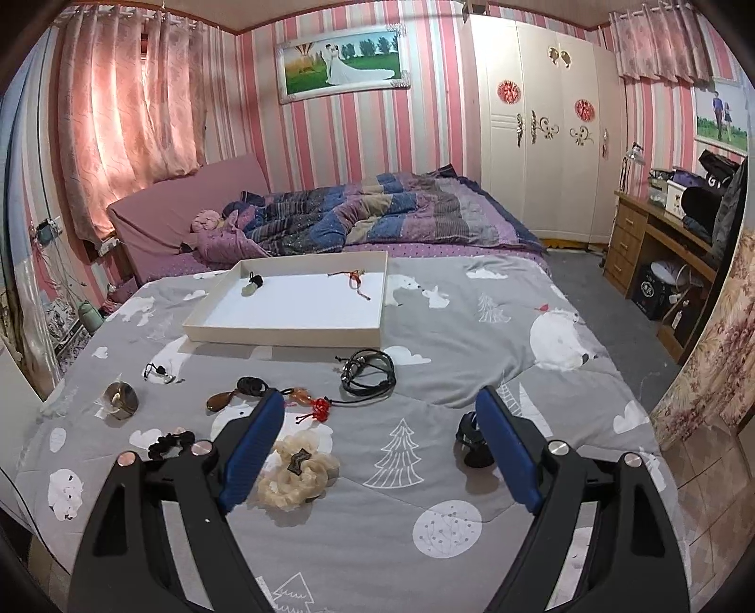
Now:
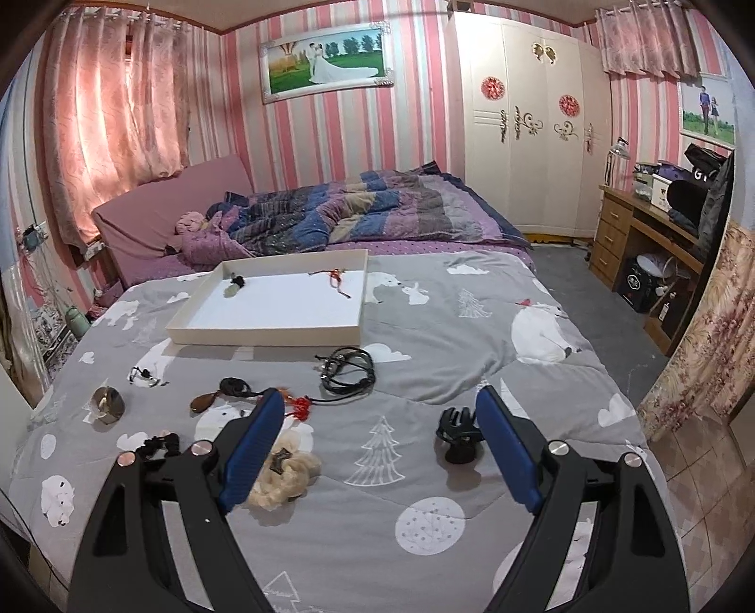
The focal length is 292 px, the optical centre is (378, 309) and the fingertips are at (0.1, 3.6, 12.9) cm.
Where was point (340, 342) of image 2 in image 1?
[361, 344]
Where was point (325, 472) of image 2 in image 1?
[344, 474]
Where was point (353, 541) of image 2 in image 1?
[370, 542]
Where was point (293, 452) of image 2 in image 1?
[313, 453]
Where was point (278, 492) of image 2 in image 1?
[296, 492]
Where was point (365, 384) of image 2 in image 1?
[385, 386]
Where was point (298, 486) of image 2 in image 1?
[317, 488]
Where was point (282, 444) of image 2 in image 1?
[301, 445]
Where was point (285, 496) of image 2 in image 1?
[303, 497]
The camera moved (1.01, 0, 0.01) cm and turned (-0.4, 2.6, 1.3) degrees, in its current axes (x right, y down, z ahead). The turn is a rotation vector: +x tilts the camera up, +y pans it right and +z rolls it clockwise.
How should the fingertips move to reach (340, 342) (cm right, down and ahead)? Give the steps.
Match in image 1: (361, 344)
Lens distortion: small
With the camera's turn undone = (361, 344) rotated by (0.4, -2.6, -1.3) degrees = (348, 343)
Parallax in x = 348 − 340 = 8 px, too small to triangulate
Estimated depth ≈ 38.2 cm
Right of the camera = (x − centre x) × depth ÷ focal length = (340 − 378) × 38.2 ÷ 292 = -5.0 cm
Down from the camera = (y − centre y) × depth ÷ focal length = (342 − 309) × 38.2 ÷ 292 = 4.3 cm
Offset = (right, down, depth) − fingertips = (-5.0, 4.3, 38.2) − (0.1, 3.6, 12.9) = (-5.1, 0.7, 25.3) cm
Is that point where the fingertips would close? no
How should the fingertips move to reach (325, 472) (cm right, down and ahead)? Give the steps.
Match in image 1: (344, 474)
Lens distortion: too large to triangulate
Estimated depth ≈ 24.2 cm
Right of the camera ≈ -5.0 cm
Down from the camera ≈ 15.4 cm
Offset = (right, down, depth) − fingertips = (-5.0, 15.4, 24.2) − (0.1, 3.6, 12.9) = (-5.1, 11.8, 11.3) cm
Is that point where the fingertips would close? no
